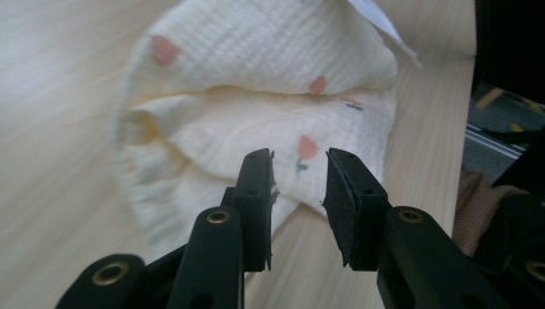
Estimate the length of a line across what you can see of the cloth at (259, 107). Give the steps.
Actual size ≈ 22.5 cm
Edges: (113, 142), (395, 76)
Size in pixels = √((395 - 113)² + (142 - 76)²) = 290 px
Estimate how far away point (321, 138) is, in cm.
19.8
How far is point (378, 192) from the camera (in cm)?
7.6
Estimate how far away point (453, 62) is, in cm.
29.8
